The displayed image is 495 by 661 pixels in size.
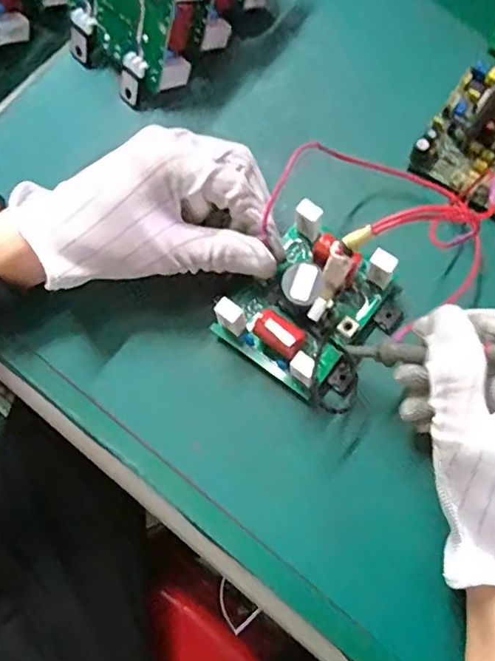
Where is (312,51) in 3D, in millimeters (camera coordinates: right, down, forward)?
(47, -186, 393)

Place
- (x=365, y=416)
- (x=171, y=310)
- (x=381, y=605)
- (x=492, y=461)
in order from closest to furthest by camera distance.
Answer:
(x=492, y=461) < (x=381, y=605) < (x=365, y=416) < (x=171, y=310)

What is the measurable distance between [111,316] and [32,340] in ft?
0.17

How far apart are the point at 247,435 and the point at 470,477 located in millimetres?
130

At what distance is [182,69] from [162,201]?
13.2cm

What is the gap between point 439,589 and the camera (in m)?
0.26

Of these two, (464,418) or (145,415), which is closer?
(464,418)

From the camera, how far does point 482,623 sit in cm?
22.5

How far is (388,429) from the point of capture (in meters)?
0.30

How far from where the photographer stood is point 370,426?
30.2 centimetres

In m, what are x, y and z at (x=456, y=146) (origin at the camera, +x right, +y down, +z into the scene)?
(0.134, -0.114, 0.349)

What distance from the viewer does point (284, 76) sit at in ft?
1.27

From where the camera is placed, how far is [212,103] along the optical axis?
0.38 m

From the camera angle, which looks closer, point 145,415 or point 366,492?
point 366,492

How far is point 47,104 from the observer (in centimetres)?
39.8

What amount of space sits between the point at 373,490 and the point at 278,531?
5.8 centimetres

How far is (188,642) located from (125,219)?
1.564ft

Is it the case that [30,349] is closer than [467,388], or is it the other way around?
[467,388]

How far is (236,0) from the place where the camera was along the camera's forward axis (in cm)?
38.2

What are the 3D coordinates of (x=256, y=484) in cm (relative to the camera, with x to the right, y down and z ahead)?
(0.6, 9.0, 29.7)

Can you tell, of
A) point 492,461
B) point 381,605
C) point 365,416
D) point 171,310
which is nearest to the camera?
point 492,461

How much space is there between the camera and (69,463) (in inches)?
23.87

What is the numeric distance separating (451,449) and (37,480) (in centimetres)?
51.3
